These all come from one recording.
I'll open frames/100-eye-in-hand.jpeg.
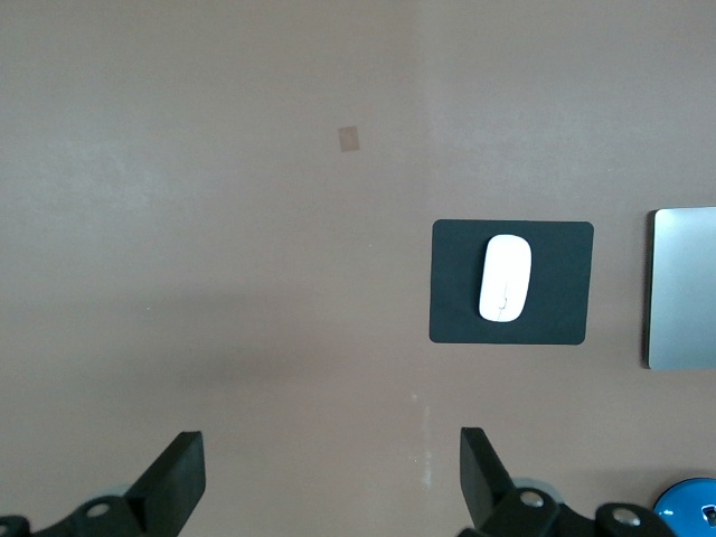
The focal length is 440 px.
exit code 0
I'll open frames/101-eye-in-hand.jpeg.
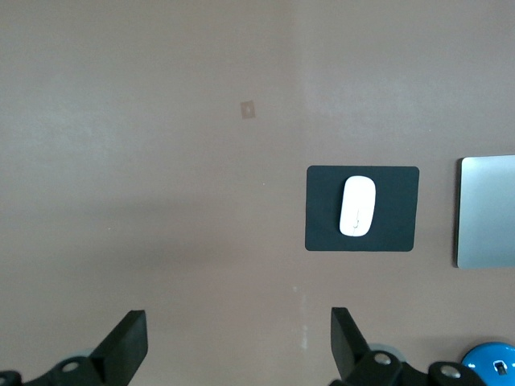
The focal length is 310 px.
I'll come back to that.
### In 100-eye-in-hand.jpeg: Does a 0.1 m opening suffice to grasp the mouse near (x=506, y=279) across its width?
Yes

